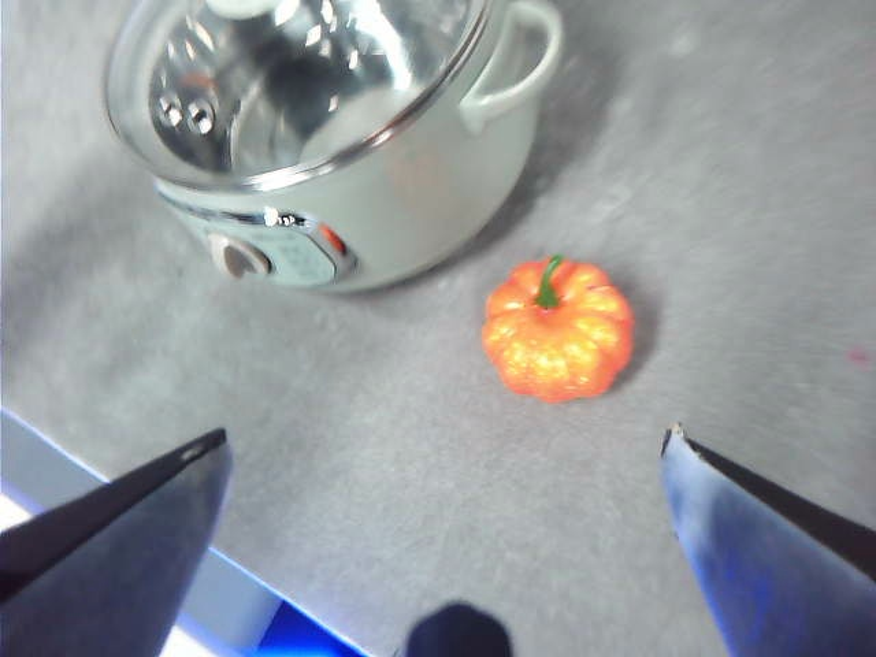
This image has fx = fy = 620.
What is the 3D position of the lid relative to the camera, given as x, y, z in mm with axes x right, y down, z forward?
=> (-158, -168, 446)
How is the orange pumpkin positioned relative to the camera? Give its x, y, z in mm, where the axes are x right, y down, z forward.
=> (57, 1, 324)
